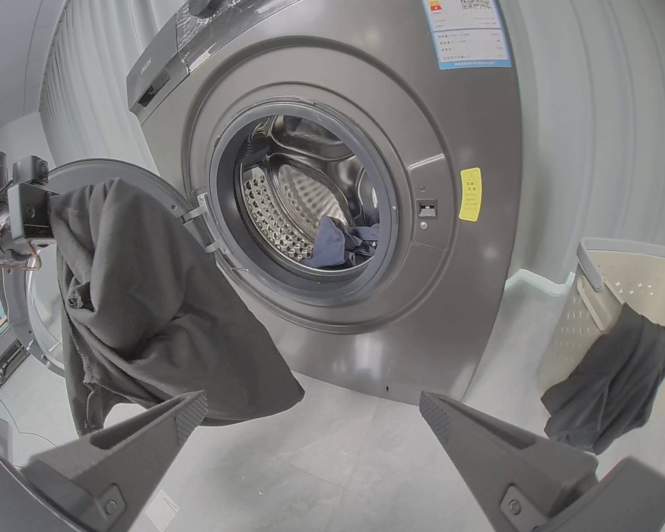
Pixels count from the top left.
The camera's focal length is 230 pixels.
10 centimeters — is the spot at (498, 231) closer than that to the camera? Nope.
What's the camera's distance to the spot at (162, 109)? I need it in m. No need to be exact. Roughly 0.29 meters.
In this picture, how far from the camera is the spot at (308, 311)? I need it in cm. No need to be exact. Roughly 43 centimeters.
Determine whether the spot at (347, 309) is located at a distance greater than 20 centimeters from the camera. Yep.
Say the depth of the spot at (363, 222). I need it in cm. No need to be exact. Roughly 60 centimeters.
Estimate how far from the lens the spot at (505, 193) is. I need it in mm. Roughly 194 millimeters.
